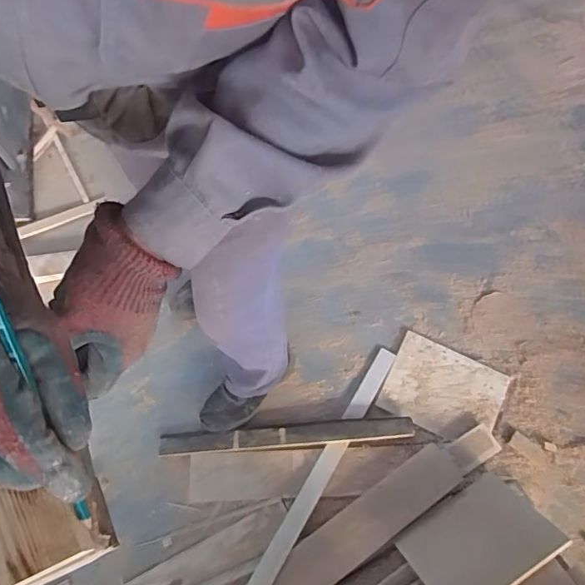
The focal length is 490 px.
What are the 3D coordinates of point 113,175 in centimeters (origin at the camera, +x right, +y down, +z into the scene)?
(-52.9, -34.4, 149.3)

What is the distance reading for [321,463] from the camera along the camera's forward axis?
45.94 inches

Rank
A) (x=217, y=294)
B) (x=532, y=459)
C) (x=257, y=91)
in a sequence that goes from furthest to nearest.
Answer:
(x=532, y=459) → (x=217, y=294) → (x=257, y=91)

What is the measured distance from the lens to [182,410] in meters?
1.23

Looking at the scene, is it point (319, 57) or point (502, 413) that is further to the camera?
point (502, 413)

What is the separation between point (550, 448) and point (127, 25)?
128.1 centimetres

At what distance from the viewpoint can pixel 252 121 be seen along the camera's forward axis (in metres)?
0.34

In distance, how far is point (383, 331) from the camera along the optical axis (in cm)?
132.2

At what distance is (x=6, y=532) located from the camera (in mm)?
302

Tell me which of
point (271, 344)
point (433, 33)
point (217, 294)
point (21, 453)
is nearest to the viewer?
point (21, 453)

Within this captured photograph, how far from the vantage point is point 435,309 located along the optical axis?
135.3 cm

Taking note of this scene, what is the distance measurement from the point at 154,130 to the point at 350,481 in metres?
0.95

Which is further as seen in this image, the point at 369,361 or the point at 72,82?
the point at 369,361

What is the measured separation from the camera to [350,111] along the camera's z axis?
326 millimetres

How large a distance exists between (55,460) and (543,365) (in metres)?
1.27

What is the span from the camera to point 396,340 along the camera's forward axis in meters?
1.31

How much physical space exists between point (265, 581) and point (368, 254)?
0.89 m

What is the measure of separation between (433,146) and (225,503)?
1.23 metres

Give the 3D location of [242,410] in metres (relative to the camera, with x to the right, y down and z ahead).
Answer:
(-0.122, 0.292, 1.190)

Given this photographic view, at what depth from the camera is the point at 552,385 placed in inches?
49.50

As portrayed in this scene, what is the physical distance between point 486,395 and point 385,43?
44.18 inches

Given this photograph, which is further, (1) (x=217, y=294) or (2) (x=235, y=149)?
(1) (x=217, y=294)

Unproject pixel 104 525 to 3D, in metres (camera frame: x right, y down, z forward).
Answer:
(-0.131, 0.162, 0.333)
